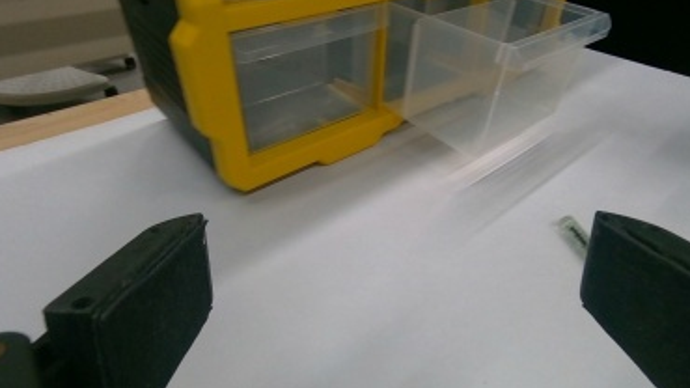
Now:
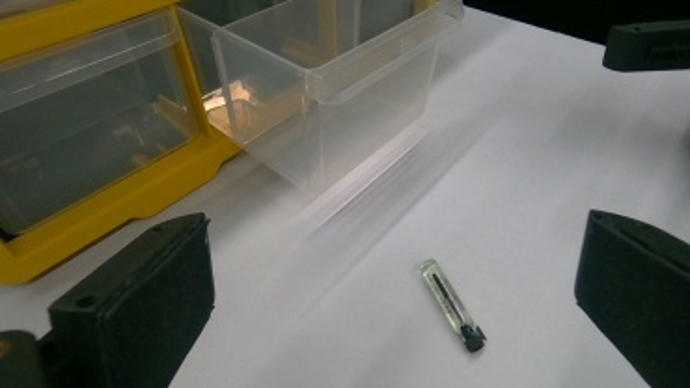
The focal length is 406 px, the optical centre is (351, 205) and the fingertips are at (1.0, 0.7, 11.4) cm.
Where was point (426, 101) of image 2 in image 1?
[557, 105]
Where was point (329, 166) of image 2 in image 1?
[491, 134]
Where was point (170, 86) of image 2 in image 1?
[351, 70]
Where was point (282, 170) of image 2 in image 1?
[443, 138]
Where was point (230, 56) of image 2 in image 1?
[425, 41]
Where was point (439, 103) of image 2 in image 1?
[562, 112]
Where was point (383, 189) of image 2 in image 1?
[517, 168]
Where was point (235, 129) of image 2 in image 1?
[407, 102]
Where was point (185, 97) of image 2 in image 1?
[370, 76]
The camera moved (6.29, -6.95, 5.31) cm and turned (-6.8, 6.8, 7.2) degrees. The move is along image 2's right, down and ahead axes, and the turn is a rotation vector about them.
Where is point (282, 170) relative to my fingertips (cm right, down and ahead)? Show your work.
Match in image 1: (443, 138)
Lens distortion: small
With the camera's turn undone = (443, 138) rotated by (6.8, -6.8, -7.2) degrees = (383, 81)
Shift in x = 383 - 282 = 101 px
Pixels from centre = 383 - 351 = 32 px
Depth = (focal length * move right - pixels from centre * move ahead) / shift = (406 * 6.29 - 32 * 5.31) / 101 = (2553.74 - 169.92) / 101 = 2383.82 / 101 = 23.6 cm
Right of the camera = (x - centre x) * depth / focal length = (282 - 351) * 23.6 / 406 = -4.0 cm
Down from the camera = (y - centre y) * depth / focal length = (170 - 205) * 23.6 / 406 = -2.0 cm
From the fingertips = (right, down, depth) - fingertips = (-4.0, -2.0, 23.6) - (1.0, 0.7, 11.4) = (-5.0, -2.7, 12.2) cm
Between the fingers? no
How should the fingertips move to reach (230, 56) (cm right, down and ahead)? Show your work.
Match in image 1: (425, 41)
Lens distortion: small
With the camera's turn undone = (425, 41) rotated by (6.8, -6.8, -7.2) degrees = (354, -21)
Shift in x = 354 - 230 = 124 px
Pixels from centre = 354 - 351 = 3 px
Depth = (focal length * move right - pixels from centre * move ahead) / shift = (406 * 6.29 - 3 * 5.31) / 124 = (2553.74 - 15.93) / 124 = 2537.81 / 124 = 20.5 cm
Right of the camera = (x - centre x) * depth / focal length = (230 - 351) * 20.5 / 406 = -6.1 cm
Down from the camera = (y - centre y) * depth / focal length = (56 - 205) * 20.5 / 406 = -7.5 cm
From the fingertips = (right, down, depth) - fingertips = (-6.1, -7.5, 20.5) - (1.0, 0.7, 11.4) = (-7.1, -8.2, 9.1) cm
Between the fingers? no
